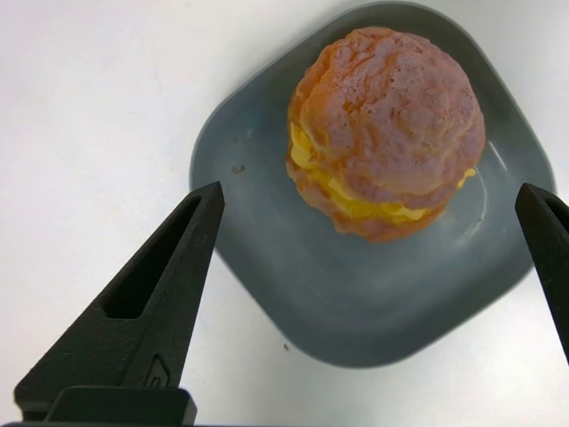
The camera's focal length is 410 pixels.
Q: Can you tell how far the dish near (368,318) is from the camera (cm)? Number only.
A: 20
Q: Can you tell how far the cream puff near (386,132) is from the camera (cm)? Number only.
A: 13
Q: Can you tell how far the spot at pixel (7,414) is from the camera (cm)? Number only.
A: 22
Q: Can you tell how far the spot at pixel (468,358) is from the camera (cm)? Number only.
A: 20
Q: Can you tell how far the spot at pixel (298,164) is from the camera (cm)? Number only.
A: 16
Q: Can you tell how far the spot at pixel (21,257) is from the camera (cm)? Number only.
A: 21
